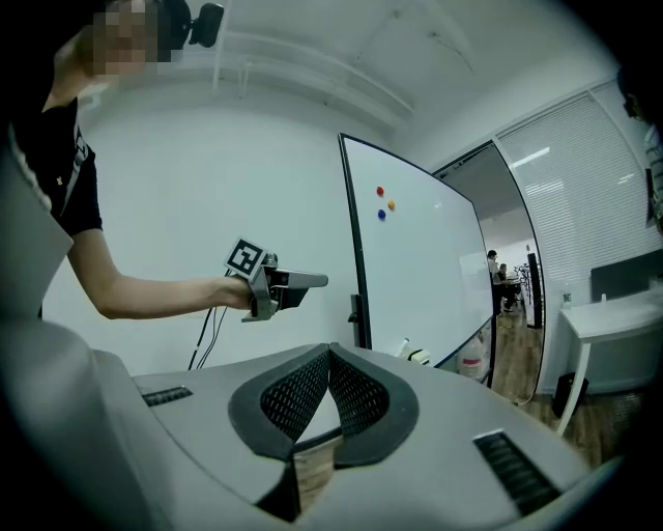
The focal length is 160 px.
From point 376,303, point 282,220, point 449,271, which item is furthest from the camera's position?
point 282,220

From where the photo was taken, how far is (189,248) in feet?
2.336

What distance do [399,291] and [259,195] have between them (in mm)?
1001

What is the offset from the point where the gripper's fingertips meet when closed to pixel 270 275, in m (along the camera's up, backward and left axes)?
(0.033, -0.173, 0.107)

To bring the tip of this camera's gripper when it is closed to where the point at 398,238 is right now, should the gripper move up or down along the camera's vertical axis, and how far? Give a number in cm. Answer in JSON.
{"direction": "up", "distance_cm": 13.7}

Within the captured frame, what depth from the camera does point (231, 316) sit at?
742 mm

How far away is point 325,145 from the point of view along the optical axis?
127.0cm

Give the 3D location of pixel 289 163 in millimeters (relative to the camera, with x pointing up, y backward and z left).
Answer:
(786, -1073, 330)

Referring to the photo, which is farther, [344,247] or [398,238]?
[344,247]

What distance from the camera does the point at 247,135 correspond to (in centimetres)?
97.3

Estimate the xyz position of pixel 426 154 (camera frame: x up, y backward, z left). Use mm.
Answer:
(1316, -1471, -1123)

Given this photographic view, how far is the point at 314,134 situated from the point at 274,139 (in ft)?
1.384

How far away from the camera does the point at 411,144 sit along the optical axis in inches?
63.93

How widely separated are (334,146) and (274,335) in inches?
65.17

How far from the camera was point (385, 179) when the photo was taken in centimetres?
50.7

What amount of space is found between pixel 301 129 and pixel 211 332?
69.67 inches

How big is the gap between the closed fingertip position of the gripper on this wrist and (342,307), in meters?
0.945

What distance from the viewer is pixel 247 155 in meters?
0.946

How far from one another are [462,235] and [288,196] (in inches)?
43.73

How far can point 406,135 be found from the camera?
5.458ft

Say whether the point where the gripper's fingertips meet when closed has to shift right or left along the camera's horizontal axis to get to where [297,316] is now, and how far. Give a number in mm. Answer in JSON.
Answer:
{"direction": "left", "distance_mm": 195}

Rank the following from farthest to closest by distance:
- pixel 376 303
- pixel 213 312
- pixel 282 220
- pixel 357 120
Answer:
pixel 357 120 > pixel 282 220 > pixel 213 312 > pixel 376 303

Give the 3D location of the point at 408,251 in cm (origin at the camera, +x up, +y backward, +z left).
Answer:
(4.2, -48.2, -25.1)

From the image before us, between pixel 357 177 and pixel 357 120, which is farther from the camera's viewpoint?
pixel 357 120

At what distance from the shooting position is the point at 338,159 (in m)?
1.287

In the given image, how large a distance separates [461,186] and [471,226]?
1.063 m

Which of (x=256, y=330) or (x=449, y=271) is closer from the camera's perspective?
(x=449, y=271)
